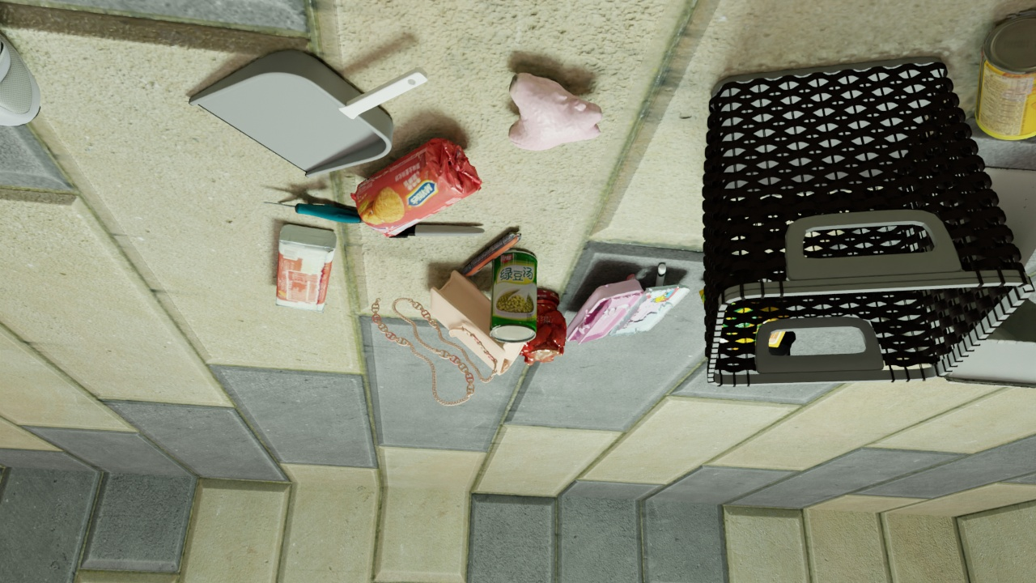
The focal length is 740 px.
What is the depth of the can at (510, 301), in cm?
106.4
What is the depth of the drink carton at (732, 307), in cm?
113.8
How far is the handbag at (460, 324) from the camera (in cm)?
111.7
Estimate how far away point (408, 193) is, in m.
0.82
